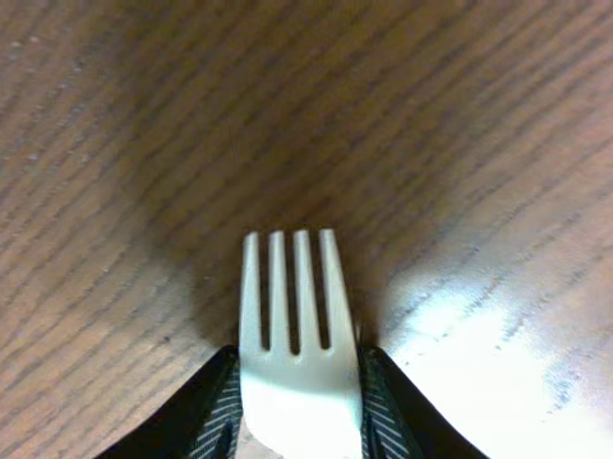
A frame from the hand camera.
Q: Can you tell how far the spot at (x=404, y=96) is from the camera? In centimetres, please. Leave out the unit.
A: 7.5
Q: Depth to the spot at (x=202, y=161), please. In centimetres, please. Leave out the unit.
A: 8.1
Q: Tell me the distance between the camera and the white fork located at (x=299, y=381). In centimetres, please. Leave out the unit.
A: 8.9
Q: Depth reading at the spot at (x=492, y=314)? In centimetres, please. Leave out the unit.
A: 8.9
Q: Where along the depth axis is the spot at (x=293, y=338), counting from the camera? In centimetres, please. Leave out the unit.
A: 9.0
